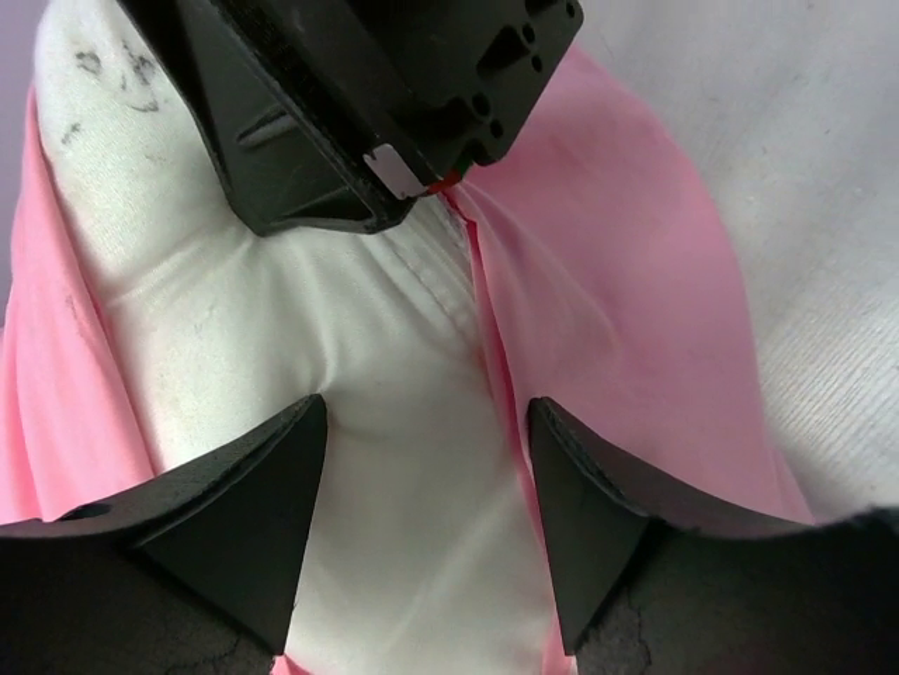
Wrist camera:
the bared pillow located at 281,324 left/right of gripper:
left
